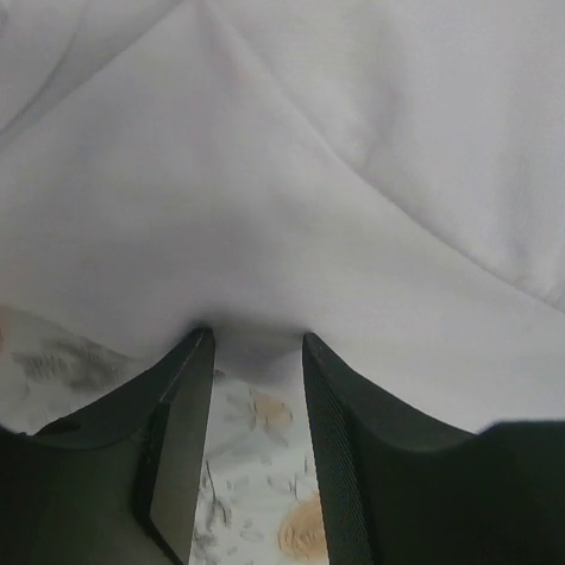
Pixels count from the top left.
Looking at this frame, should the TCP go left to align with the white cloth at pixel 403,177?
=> Nope.
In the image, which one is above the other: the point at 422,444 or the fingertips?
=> The fingertips.
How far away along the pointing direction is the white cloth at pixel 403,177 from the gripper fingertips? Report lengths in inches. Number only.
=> 1.3
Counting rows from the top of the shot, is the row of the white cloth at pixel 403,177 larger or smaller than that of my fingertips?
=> Smaller.
